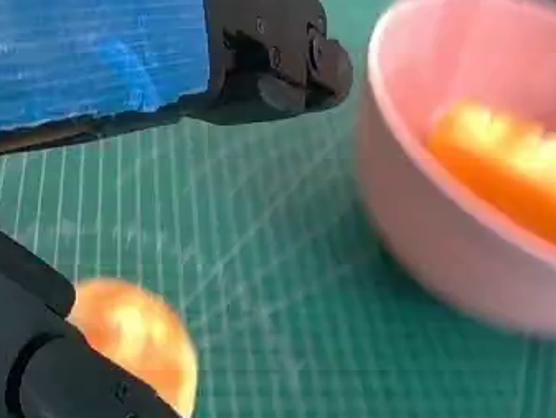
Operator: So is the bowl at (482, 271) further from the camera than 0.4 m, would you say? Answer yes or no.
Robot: no
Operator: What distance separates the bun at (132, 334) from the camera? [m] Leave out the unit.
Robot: 0.206
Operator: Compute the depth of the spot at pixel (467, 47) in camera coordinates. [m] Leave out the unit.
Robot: 0.374
